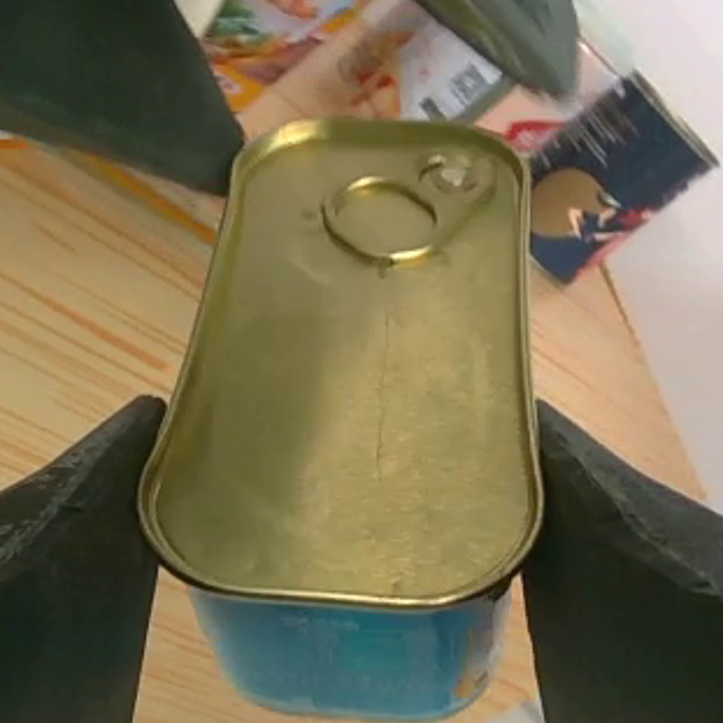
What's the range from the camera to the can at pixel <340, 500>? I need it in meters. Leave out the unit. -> 0.12
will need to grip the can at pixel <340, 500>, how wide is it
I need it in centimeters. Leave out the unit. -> 5
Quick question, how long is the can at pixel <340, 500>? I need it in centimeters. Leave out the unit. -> 10
